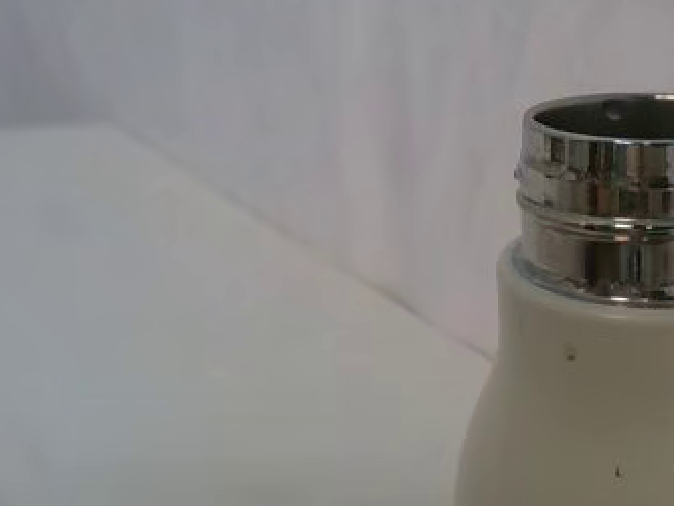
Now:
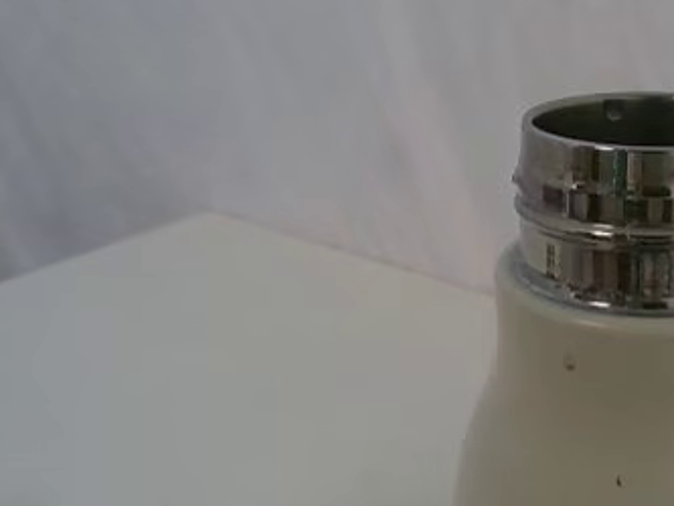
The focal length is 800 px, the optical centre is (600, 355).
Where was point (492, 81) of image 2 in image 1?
[438, 115]
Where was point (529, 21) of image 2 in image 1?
[486, 77]
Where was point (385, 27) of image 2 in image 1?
[352, 32]
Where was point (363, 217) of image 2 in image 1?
[275, 190]
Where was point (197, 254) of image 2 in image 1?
[92, 172]
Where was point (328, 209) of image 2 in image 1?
[243, 172]
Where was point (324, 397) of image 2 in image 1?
[196, 355]
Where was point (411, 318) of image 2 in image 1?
[298, 300]
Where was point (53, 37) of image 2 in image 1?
out of view
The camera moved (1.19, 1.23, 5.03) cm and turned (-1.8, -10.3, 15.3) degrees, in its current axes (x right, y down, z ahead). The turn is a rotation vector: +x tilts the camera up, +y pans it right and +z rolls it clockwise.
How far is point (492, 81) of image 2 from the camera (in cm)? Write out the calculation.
Match in image 1: (438, 115)
Lens distortion: small
Corrected for the turn = (438, 115) rotated by (1.8, 10.3, -15.3) degrees = (522, 126)
Shift in y = 126 − 81 = 45 px
Pixels from centre = 126 − 355 = -229 px
Depth = (focal length × move down − pixels from centre × move ahead) / shift = (800 × 1.23 − (-229) × 5.03) / 45 = (984 − (-1151.87)) / 45 = 2135.87 / 45 = 47.5 cm
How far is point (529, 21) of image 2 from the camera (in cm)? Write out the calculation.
Match in image 1: (486, 77)
Lens distortion: small
Corrected for the turn = (486, 77) rotated by (1.8, 10.3, -15.3) degrees = (556, 75)
Shift in y = 75 − 21 = 54 px
Pixels from centre = 75 − 355 = -280 px
Depth = (focal length × move down − pixels from centre × move ahead) / shift = (800 × 1.23 − (-280) × 5.03) / 54 = (984 − (-1408.4)) / 54 = 2392.4 / 54 = 44.3 cm
